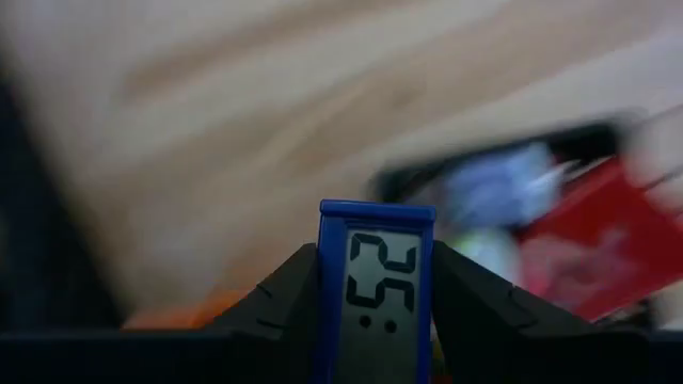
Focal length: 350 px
lens-to-spot at pixel (635, 29) distance ... 7.9 inches
sensor-to-spot at pixel (360, 357) distance ... 3.5 inches
nearer to lens (the spot at pixel (406, 235) / the spot at pixel (30, 124)) ... The spot at pixel (406, 235)
the blue digital clock @ (375, 290) depth from viewpoint ... 3.6 inches
the spot at pixel (655, 288)-the spot at pixel (69, 253) closer to camera ... The spot at pixel (655, 288)
the spot at pixel (75, 318) depth from viewpoint ... 6.8 inches
